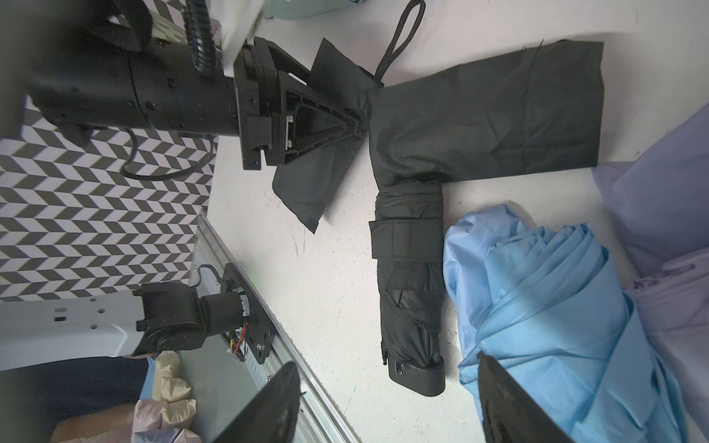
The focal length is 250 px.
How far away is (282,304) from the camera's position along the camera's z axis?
1.195ft

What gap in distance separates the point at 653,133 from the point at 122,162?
2.359 feet

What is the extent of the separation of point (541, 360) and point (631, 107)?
0.477ft

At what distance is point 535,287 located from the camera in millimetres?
126

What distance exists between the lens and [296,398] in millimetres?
93

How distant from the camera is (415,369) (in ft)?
0.65

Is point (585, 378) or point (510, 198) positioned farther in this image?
point (510, 198)

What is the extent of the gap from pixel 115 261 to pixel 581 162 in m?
0.79

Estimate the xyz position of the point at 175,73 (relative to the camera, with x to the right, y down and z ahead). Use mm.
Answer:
(-133, -100, 169)

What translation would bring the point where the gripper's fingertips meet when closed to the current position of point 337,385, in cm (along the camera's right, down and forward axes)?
(-3.8, 12.2, 19.7)

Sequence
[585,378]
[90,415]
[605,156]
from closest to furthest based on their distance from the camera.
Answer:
[585,378] → [605,156] → [90,415]

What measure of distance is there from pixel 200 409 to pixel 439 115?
0.73m

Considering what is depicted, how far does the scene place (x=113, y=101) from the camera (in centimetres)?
16.2

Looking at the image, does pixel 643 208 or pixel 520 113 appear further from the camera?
pixel 520 113

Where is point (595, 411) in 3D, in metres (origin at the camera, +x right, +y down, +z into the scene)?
(0.092, 0.069, 0.101)

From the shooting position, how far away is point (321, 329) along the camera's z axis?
0.31 m

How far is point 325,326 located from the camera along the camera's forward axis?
307 mm

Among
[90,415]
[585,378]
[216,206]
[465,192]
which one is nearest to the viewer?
[585,378]

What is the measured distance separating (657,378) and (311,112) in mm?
262

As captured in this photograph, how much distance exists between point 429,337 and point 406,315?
0.083 ft

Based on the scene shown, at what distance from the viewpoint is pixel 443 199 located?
213mm

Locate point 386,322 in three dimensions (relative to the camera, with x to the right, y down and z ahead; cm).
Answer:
(1.5, 7.4, 21.1)

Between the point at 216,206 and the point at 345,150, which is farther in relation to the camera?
the point at 216,206

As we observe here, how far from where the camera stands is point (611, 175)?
5.61 inches

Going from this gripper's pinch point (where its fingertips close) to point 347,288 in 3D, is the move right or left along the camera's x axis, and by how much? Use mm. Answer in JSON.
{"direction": "left", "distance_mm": 25}

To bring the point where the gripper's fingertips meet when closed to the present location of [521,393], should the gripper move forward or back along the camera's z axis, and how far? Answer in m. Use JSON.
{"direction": "back", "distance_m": 0.032}

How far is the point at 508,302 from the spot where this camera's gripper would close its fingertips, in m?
0.08
